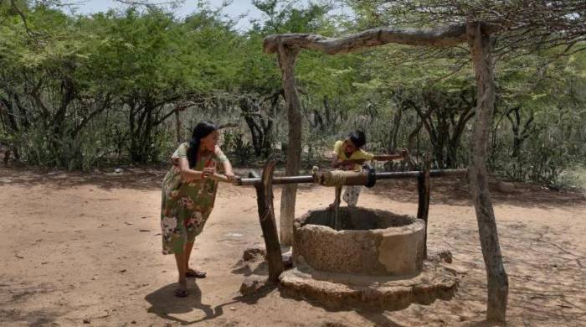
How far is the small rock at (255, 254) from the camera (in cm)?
539.5
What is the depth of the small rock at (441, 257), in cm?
536.3
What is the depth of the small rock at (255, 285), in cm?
430.5
